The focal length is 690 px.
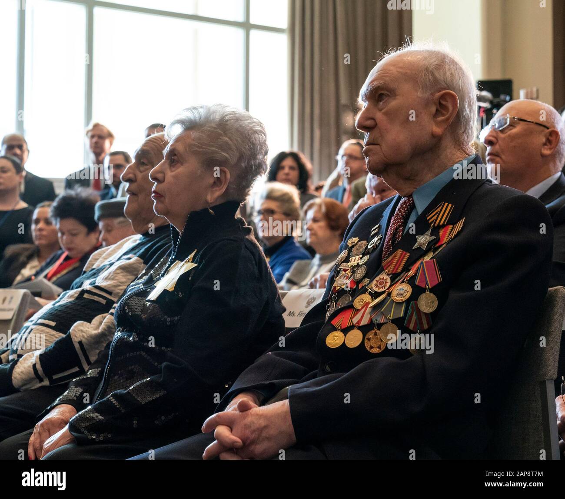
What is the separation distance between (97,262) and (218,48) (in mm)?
5531

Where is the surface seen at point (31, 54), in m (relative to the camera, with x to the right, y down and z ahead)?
(-2.40, -1.86, 6.62)

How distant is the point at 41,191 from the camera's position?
5.44m

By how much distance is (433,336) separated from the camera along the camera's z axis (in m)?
1.21

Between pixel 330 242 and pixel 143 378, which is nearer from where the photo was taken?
pixel 143 378

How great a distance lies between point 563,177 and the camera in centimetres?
241

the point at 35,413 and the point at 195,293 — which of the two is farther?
the point at 35,413

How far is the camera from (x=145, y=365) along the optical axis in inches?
63.0

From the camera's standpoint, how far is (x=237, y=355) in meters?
1.57

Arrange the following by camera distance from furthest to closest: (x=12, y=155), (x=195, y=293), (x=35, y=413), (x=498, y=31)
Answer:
(x=498, y=31), (x=12, y=155), (x=35, y=413), (x=195, y=293)

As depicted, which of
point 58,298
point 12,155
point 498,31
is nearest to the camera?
point 58,298

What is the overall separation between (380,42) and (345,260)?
660 centimetres

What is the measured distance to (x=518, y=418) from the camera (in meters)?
1.22

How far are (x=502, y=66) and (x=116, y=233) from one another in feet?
15.9

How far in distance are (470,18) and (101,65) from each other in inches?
143

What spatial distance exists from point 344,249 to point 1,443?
3.24 ft

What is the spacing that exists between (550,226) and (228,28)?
684 centimetres

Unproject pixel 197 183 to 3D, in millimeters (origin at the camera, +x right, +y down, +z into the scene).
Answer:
(-217, -167, 1767)

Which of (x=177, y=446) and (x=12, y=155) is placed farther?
(x=12, y=155)

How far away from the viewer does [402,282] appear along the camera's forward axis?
1.31m

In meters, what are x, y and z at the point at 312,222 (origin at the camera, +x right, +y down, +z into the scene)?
(0.16, -0.14, 3.69)

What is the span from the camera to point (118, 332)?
1.71 m

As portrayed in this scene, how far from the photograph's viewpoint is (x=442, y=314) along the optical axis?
3.96 feet
